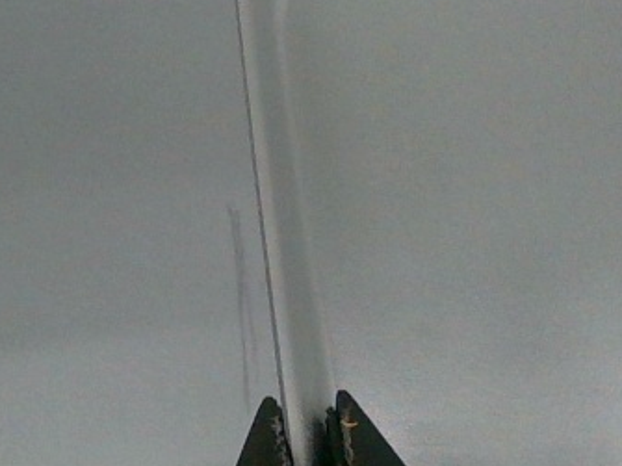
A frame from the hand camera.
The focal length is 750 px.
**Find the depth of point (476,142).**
~13.5 cm

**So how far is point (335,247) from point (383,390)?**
~2.5 cm

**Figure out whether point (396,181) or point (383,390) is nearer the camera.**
point (383,390)

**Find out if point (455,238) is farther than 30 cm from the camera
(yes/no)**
no

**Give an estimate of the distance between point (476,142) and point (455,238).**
~2.1 cm

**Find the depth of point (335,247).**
~12.0 cm

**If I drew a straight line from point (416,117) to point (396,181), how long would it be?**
~1.5 cm

